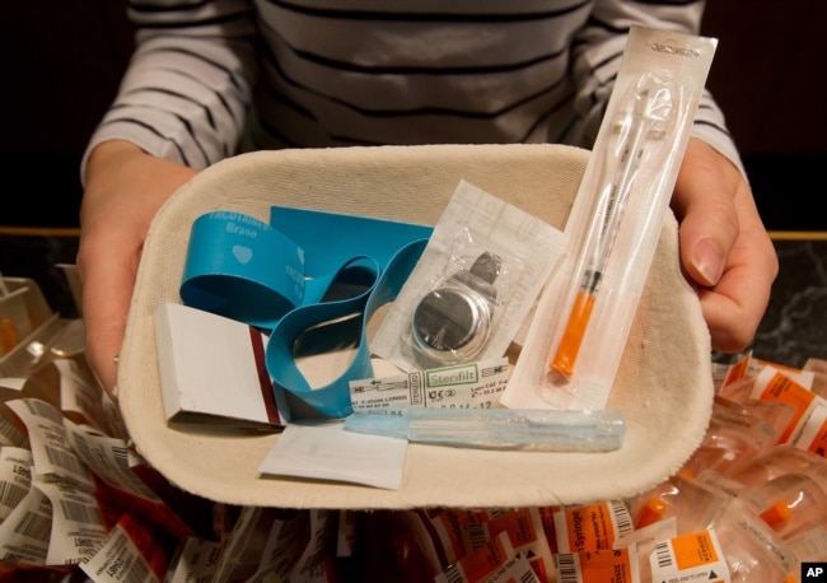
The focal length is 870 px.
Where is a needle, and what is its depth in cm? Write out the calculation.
Location: (604, 232)
Opposite edges: (559, 374), (648, 89)
Span in pixels = sqrt((648 - 559)**2 + (374 - 89)**2) = 299 px
Physical span ~ 12.7 cm
Depth = focal length * physical span / span in pixels = 870 * 12.7 / 299 = 37.0 cm
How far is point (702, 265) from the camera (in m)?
0.340
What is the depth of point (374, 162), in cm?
37.7
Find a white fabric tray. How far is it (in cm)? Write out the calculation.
Location: (429, 471)
Opposite edges: (134, 298), (709, 374)
Span in pixels = sqrt((709 - 134)**2 + (374 - 298)**2) = 580 px
Physical span ~ 22.5 cm
Depth = focal length * physical span / span in pixels = 870 * 22.5 / 580 = 33.8 cm
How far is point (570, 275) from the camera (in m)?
0.378
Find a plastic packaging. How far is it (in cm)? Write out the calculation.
Location: (615, 225)
Opposite edges: (554, 405), (680, 35)
Span in pixels = sqrt((680 - 554)**2 + (405 - 35)**2) = 391 px
Physical span ~ 16.8 cm
Depth = focal length * physical span / span in pixels = 870 * 16.8 / 391 = 37.4 cm
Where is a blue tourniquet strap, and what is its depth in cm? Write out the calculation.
Location: (300, 281)
Opposite edges: (186, 269), (395, 294)
Span in pixels = sqrt((395 - 186)**2 + (294 - 269)**2) = 210 px
Physical span ~ 9.3 cm
Depth = focal length * physical span / span in pixels = 870 * 9.3 / 210 = 38.5 cm
